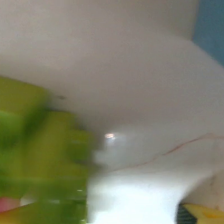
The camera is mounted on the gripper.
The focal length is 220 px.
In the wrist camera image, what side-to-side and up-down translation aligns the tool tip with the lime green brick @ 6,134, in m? 0.030 m to the left, then 0.046 m up
